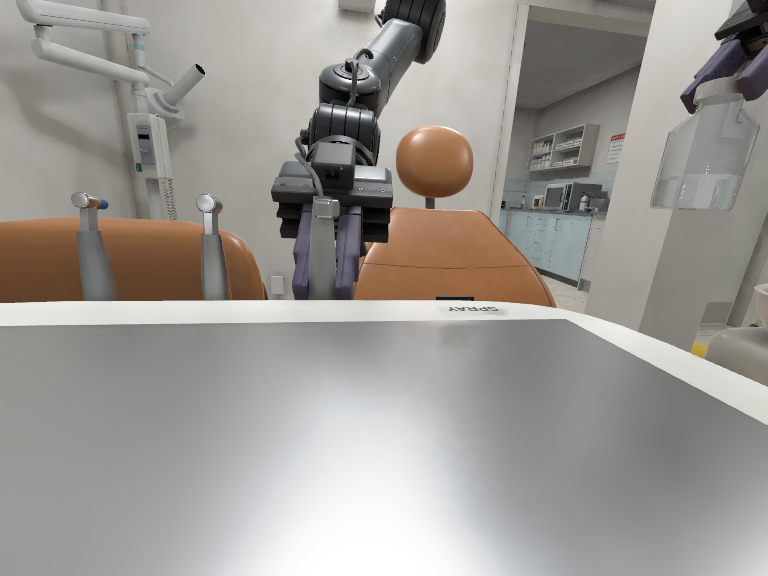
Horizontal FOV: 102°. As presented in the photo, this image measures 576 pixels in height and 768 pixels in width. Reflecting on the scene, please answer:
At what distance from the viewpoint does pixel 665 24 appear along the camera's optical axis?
3.203ft

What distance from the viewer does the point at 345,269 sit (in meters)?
0.206

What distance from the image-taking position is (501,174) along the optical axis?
2.125m

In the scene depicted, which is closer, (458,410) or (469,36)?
(458,410)

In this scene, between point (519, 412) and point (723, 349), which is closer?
point (519, 412)

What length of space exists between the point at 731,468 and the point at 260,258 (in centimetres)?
220.0

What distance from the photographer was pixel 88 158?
1.517m

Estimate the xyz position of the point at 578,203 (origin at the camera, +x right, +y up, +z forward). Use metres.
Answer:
(2.463, 1.070, 3.945)

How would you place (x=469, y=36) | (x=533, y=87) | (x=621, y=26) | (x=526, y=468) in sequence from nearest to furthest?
(x=526, y=468), (x=469, y=36), (x=621, y=26), (x=533, y=87)

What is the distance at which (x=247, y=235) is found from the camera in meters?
2.012

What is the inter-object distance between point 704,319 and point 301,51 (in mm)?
3710

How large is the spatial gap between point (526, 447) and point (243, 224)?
7.151ft

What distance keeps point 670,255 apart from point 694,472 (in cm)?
127.2

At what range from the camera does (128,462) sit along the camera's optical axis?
0.198 ft

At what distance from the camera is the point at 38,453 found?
6.1 centimetres

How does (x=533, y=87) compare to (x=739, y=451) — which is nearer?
(x=739, y=451)

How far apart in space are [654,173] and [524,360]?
1285 mm

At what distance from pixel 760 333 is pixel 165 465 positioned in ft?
2.558

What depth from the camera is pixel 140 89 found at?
4.610 ft

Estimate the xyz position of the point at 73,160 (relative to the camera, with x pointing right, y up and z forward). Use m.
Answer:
(-1.426, 0.586, 1.431)

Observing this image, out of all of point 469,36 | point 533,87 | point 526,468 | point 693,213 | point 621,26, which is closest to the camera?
point 526,468

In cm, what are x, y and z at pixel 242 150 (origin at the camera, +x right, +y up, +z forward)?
(-85.2, 82.8, 187.6)

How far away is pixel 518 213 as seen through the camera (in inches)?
193.23
